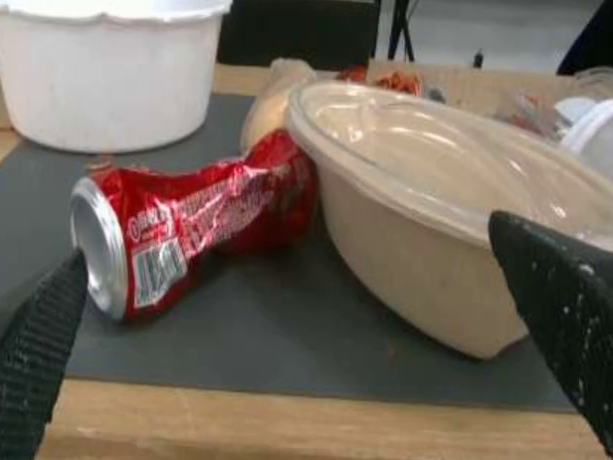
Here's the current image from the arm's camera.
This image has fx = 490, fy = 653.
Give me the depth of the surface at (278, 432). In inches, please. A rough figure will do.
8 in
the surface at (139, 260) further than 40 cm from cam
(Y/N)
N
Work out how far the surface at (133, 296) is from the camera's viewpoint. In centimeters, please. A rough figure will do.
22 cm
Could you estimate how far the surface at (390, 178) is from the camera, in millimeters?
213 mm
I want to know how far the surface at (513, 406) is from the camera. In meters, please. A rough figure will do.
0.24 m
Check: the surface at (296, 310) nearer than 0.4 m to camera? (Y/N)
Y
